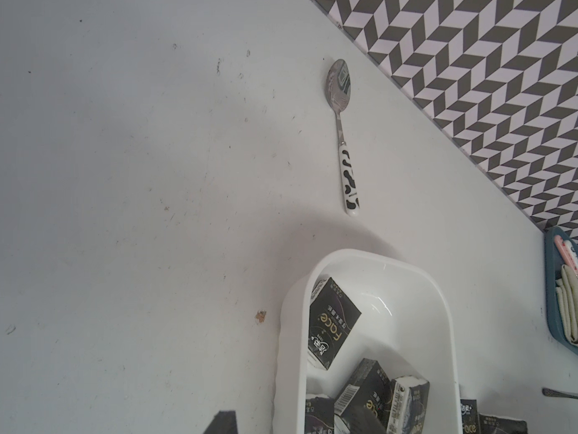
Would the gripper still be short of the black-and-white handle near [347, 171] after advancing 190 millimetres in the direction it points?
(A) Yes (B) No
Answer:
(A)
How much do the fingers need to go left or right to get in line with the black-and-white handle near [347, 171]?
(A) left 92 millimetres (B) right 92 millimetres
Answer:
(B)
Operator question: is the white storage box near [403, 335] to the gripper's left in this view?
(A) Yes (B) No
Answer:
(B)
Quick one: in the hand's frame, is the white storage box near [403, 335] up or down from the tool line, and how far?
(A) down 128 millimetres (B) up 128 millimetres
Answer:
(A)
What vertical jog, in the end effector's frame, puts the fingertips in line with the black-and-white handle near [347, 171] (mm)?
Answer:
Up 14 millimetres.
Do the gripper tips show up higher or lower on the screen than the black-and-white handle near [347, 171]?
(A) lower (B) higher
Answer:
(A)
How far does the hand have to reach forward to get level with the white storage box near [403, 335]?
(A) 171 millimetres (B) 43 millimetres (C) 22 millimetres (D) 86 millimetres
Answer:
(A)
